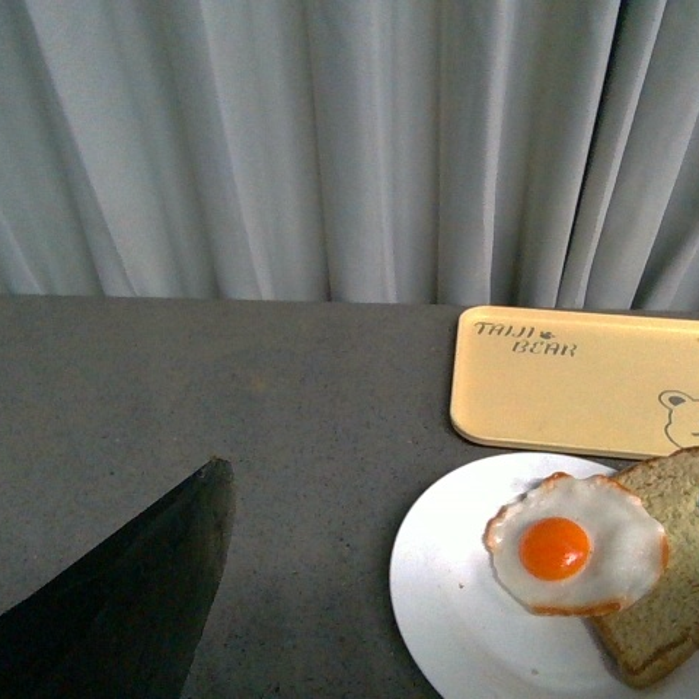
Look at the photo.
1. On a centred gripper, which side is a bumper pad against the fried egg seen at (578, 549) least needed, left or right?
Left.
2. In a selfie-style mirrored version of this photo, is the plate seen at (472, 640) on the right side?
No.
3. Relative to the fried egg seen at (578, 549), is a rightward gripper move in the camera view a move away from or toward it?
Toward.
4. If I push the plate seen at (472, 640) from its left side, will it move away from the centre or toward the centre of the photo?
Away from the centre.
